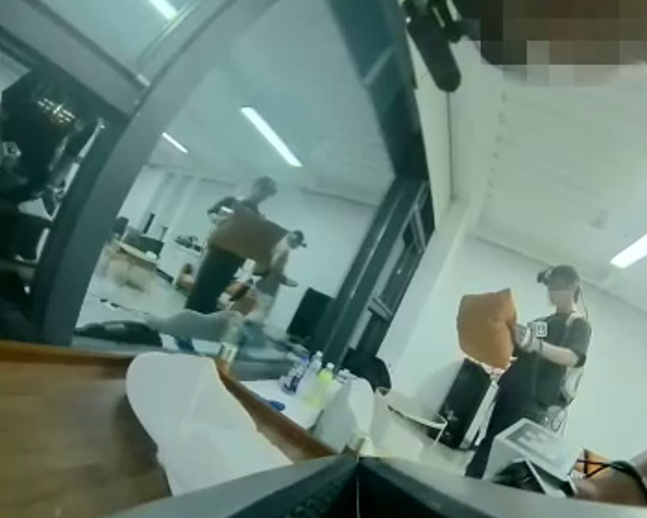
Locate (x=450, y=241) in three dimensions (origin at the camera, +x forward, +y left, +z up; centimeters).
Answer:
(286.5, -134.9, 22.7)

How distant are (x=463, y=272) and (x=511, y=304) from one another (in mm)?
2759

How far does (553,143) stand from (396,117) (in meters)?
1.430

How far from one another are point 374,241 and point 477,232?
7.737 feet

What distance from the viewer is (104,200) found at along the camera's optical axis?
0.522m

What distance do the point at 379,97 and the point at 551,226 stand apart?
2633 mm

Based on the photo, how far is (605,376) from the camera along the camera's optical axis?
228.2cm

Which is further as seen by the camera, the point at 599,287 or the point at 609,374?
the point at 599,287

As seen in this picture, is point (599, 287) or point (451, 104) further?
point (599, 287)

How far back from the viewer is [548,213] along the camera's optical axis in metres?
2.663

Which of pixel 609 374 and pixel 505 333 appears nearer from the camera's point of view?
pixel 505 333

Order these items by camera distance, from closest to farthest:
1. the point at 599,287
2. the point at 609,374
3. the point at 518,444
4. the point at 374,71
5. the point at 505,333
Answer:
the point at 518,444
the point at 505,333
the point at 374,71
the point at 609,374
the point at 599,287

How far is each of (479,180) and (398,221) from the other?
1.299m

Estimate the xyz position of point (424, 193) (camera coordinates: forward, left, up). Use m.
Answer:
(2.250, -0.815, 0.563)

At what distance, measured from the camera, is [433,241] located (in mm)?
2932

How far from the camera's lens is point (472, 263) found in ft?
11.593

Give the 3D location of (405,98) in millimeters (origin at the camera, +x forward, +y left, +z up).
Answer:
(1766, -516, 1084)

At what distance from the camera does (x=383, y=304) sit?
99.22 inches

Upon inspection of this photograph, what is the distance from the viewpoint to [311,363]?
1260 mm

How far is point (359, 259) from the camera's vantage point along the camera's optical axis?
2102 millimetres

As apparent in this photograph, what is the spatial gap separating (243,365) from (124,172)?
0.944m

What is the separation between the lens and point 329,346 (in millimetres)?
1952

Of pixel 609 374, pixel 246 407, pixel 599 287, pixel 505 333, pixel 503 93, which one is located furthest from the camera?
pixel 599 287
